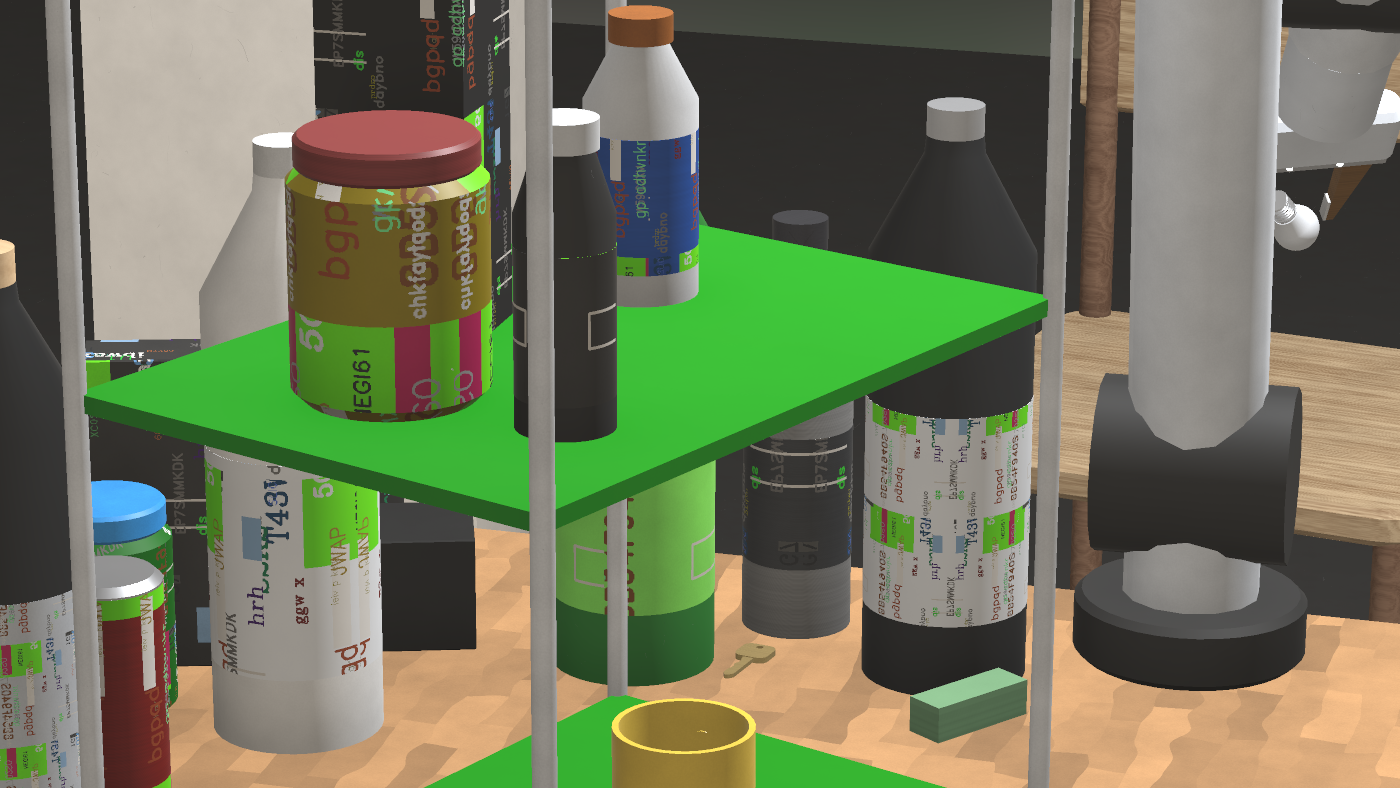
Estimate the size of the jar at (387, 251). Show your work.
Real size ≈ 13.6 cm
Edges: (386, 110), (390, 421)
Size in pixels = √((390 - 386)² + (421 - 110)²) = 311 px
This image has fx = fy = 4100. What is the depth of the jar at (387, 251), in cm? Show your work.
Distance = focal length × real size / size in pixels = 4100 × 13.6 / 311 = 179.3 cm
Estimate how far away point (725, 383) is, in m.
1.79
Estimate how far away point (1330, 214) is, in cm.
270.8
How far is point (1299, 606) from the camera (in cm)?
220.0
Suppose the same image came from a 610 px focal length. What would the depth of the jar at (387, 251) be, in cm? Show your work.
Distance = focal length × real size / size in pixels = 610 × 13.6 / 311 = 26.7 cm
